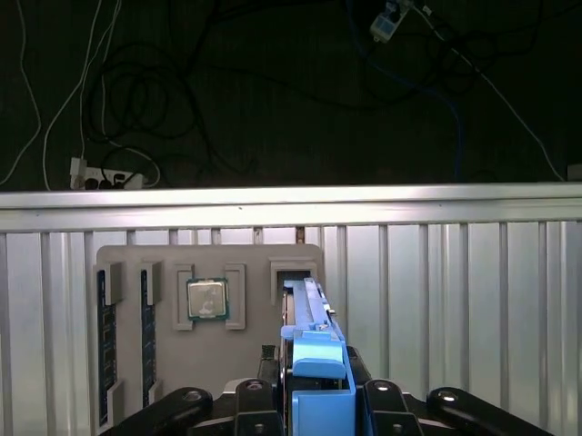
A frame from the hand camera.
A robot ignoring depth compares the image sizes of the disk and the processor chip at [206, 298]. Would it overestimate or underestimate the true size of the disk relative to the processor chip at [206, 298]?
Overestimate.
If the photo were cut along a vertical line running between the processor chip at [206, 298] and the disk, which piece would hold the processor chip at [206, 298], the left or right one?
Left.
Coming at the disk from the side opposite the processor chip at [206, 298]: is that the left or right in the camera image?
Right.
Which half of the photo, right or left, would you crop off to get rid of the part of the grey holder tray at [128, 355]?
Left.
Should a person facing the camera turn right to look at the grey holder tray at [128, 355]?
Yes.
